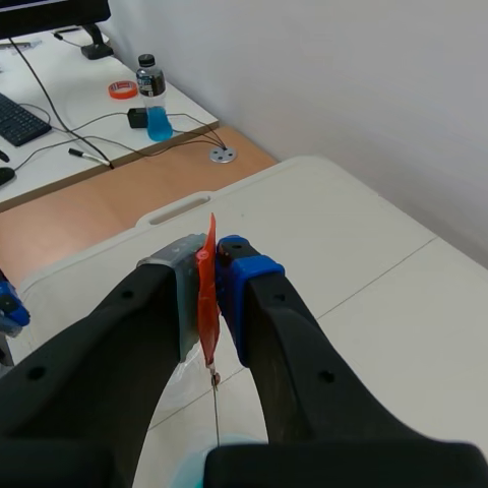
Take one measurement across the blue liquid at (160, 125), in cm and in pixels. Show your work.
Real size ~ 9.1 cm
Edges: (160, 107), (160, 140)
Size in the image = 140 - 107 = 33 px
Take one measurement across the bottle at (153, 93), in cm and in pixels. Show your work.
Real size ~ 22.8 cm
Edges: (145, 53), (163, 140)
Size in the image = sqrt((163 - 145)**2 + (140 - 53)**2) = 89 px
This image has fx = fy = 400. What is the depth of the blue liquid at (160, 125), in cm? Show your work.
Depth = focal length * real size / size in the image = 400 * 9.1 / 33 = 110.3 cm
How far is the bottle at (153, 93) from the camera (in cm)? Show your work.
Depth = focal length * real size / size in the image = 400 * 22.8 / 89 = 102.5 cm
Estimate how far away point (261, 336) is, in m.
0.089
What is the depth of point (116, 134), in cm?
112.7
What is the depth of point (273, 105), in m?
0.969
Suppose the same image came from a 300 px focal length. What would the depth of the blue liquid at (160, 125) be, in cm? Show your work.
Depth = focal length * real size / size in the image = 300 * 9.1 / 33 = 82.7 cm
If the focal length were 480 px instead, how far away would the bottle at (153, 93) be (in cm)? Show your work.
Depth = focal length * real size / size in the image = 480 * 22.8 / 89 = 123.0 cm
